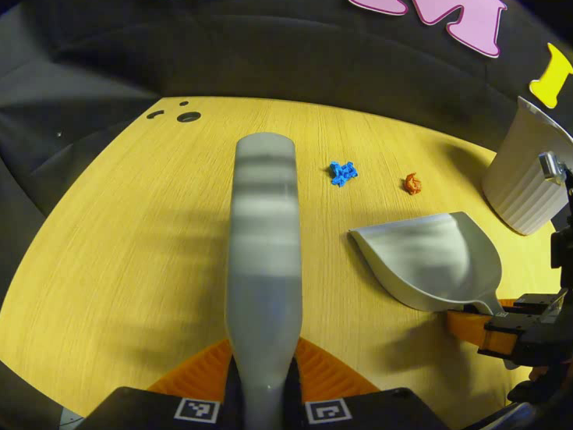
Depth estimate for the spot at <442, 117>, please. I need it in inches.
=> ~20.8 in
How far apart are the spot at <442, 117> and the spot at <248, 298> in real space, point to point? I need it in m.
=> ~0.702 m
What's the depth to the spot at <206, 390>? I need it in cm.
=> ~7.5 cm
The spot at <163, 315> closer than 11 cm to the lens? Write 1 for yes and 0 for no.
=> 0
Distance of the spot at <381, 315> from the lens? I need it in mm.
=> ~244 mm
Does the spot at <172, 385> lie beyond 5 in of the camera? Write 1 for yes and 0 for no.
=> 0
